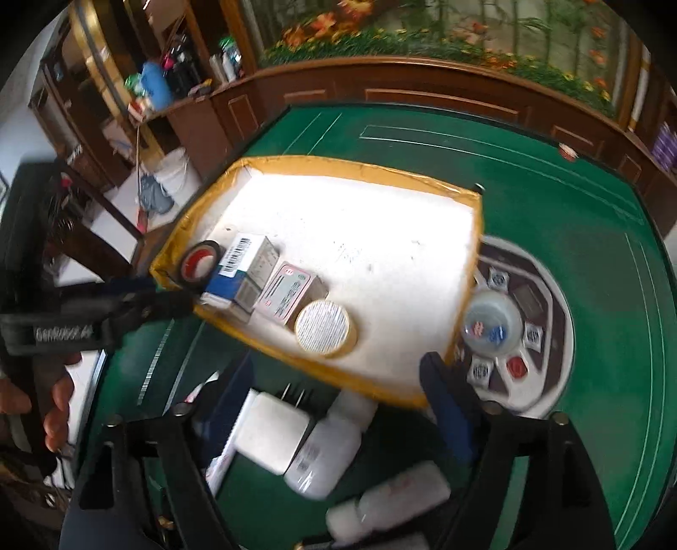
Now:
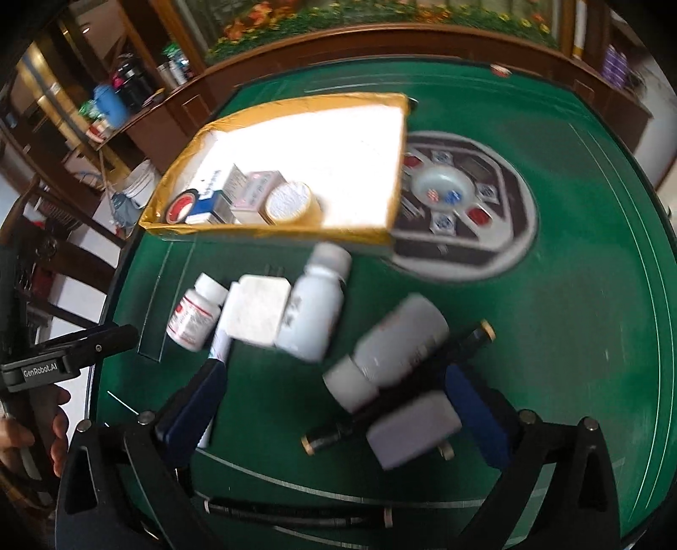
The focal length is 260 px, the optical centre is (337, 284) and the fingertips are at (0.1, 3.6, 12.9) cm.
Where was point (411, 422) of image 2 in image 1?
out of view
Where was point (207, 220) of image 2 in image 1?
[227, 308]
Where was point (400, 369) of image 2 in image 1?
[396, 521]
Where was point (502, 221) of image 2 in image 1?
[537, 375]
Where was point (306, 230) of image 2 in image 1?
[338, 372]
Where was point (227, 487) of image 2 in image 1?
out of view
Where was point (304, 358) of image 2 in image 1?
[310, 497]
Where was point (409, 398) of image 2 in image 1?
[397, 536]
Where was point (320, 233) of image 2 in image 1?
[353, 381]
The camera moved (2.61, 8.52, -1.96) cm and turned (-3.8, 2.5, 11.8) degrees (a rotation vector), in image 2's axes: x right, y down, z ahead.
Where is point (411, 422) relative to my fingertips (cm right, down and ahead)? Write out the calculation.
Same point in image 1: out of view, so can't triangulate
Estimated depth ~ 11.7 cm
Right of the camera ~ 3.9 cm
Down from the camera ~ 7.2 cm
Offset = (right, down, depth) - fingertips = (3.9, 7.2, 11.7) - (0.1, 3.6, 12.9) = (3.8, 3.6, -1.2) cm
Would closing now pinch that exact spot? no
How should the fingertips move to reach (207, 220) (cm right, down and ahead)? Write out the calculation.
Same point in image 1: (227, 308)
Lens distortion: too large to triangulate
Estimated depth ~ 21.3 cm
Right of the camera ~ -11.9 cm
Down from the camera ~ -5.9 cm
Offset = (right, down, depth) - fingertips = (-11.9, -5.9, 21.3) - (0.1, 3.6, 12.9) = (-12.0, -9.5, 8.4) cm
Would closing now pinch that exact spot? no
